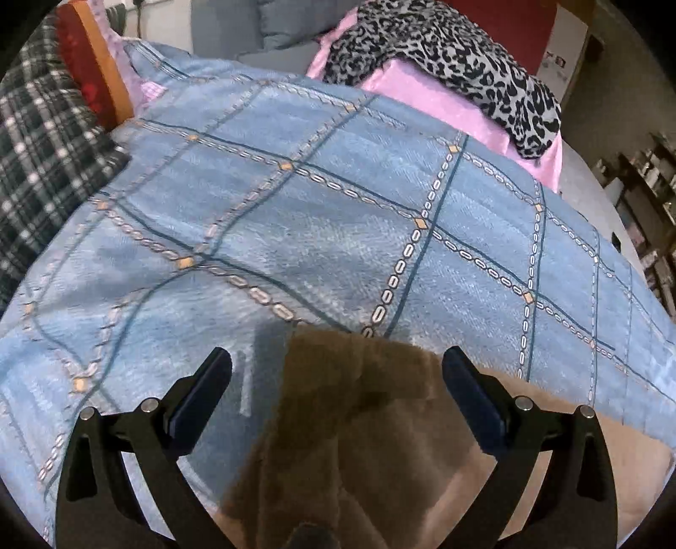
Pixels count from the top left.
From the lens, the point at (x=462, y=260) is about 20.0 cm away.
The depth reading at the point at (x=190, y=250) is 15.8 cm.
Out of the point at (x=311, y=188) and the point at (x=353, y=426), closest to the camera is the point at (x=353, y=426).
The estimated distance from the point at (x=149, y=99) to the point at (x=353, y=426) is 48.8 cm.
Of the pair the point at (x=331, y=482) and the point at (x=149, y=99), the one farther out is the point at (x=149, y=99).
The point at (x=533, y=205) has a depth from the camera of 24.3 cm.
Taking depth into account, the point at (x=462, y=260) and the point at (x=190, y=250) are 20.9 cm apart.
